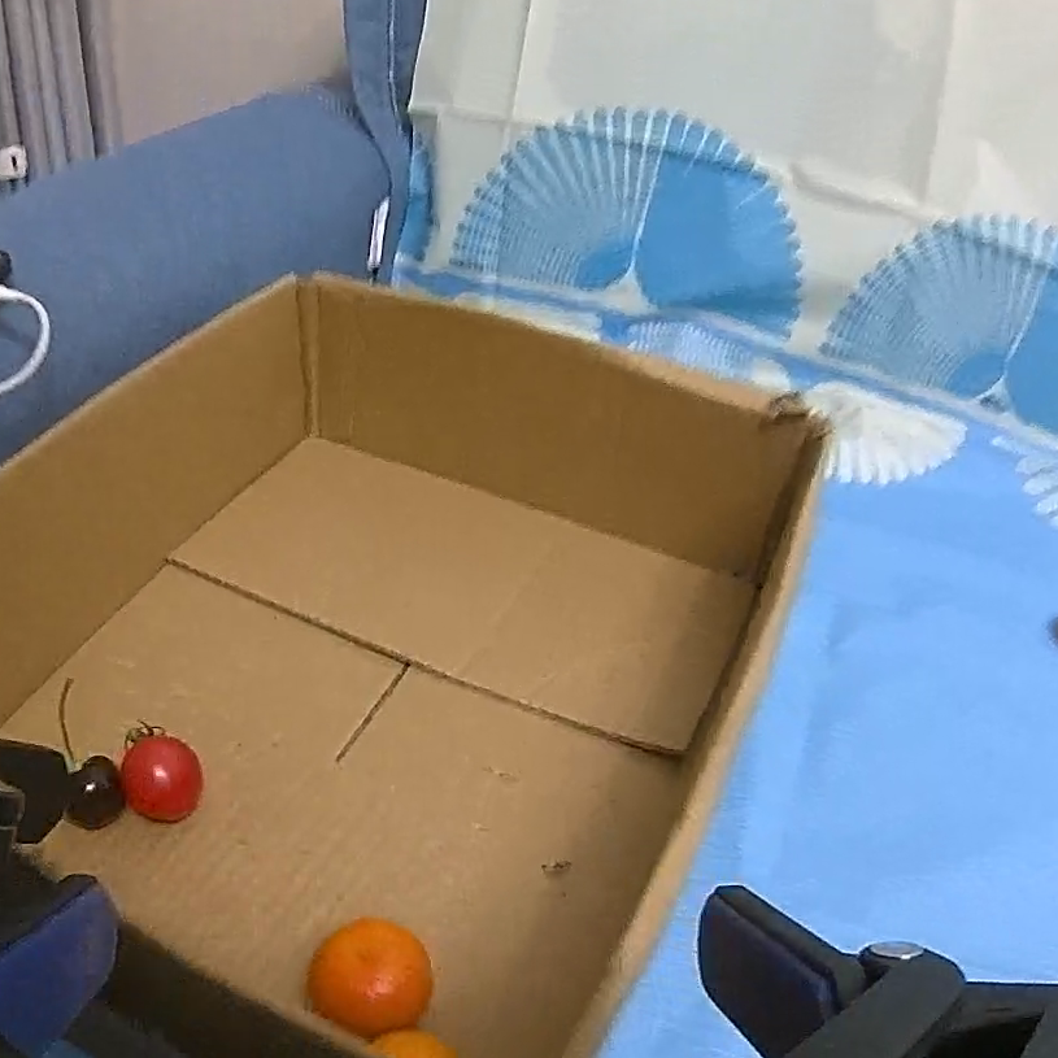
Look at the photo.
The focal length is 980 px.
How wide do my fingers need to spread to hold the red cherry tomato at [160, 775]? 0.032 meters
please estimate depth for the cardboard box 0.462 meters
How far away from the viewer does the red cherry tomato at [160, 775] sit? 0.345 meters
